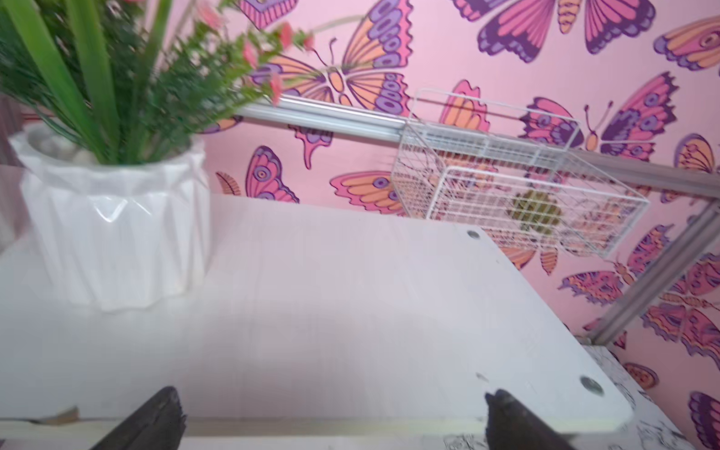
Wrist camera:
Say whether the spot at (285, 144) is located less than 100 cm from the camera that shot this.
yep
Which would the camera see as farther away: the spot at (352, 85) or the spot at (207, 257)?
the spot at (352, 85)
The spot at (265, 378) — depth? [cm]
around 15.4 cm
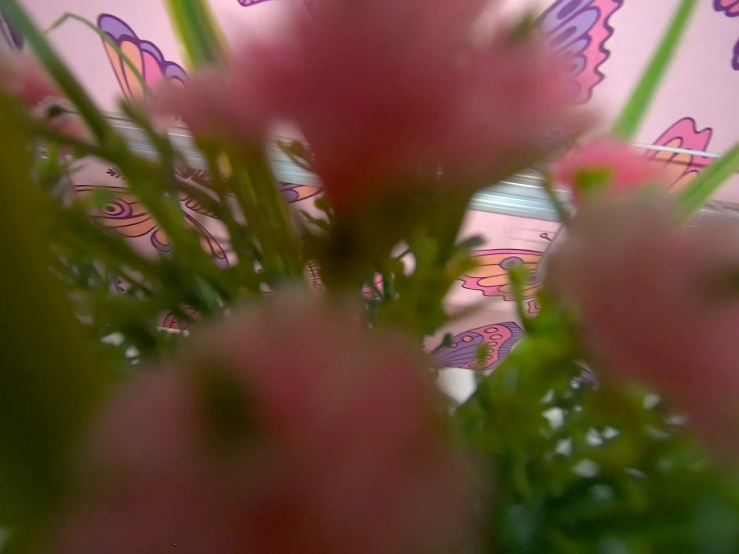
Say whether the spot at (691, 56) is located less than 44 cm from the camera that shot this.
yep
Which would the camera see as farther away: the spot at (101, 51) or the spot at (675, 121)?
the spot at (675, 121)
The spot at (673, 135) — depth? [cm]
around 30.3 cm
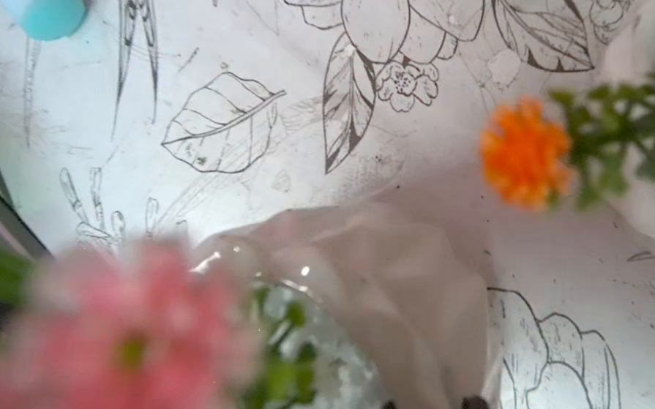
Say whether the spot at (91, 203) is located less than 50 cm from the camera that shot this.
yep
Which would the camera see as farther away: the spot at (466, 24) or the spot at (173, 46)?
the spot at (173, 46)
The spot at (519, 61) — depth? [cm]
around 16.8 cm
